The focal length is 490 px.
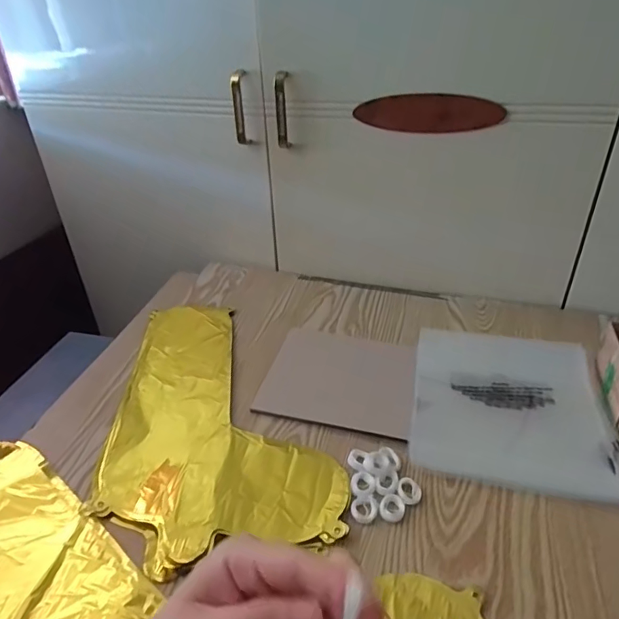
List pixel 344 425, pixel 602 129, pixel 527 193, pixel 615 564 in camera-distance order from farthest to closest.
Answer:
pixel 527 193, pixel 602 129, pixel 344 425, pixel 615 564

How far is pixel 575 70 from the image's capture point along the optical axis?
1.987 feet

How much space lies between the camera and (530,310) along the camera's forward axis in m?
0.763

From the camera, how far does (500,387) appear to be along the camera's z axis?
60.1 cm

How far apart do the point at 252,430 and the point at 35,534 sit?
23.2 cm

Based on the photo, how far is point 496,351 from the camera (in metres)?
0.644

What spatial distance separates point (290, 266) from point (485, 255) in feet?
1.045

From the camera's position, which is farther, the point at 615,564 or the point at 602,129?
the point at 602,129

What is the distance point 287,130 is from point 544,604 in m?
0.637

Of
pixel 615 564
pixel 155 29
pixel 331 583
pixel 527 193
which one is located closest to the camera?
pixel 331 583

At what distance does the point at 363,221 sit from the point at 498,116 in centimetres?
24.4

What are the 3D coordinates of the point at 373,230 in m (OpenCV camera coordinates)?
(0.102, -0.127, 0.797)

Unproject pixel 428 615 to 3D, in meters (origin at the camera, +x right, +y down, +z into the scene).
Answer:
(0.097, 0.248, 0.401)

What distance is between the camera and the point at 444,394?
590mm

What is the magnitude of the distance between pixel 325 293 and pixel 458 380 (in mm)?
278

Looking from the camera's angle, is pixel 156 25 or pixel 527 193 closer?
pixel 527 193

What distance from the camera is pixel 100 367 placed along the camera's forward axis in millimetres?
655

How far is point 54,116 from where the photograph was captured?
3.070ft

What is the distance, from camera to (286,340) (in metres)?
0.702

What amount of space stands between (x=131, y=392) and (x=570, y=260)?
0.638m

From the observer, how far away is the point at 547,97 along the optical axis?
62.7cm

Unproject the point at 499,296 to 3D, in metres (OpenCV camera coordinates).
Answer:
(0.299, -0.021, 0.778)
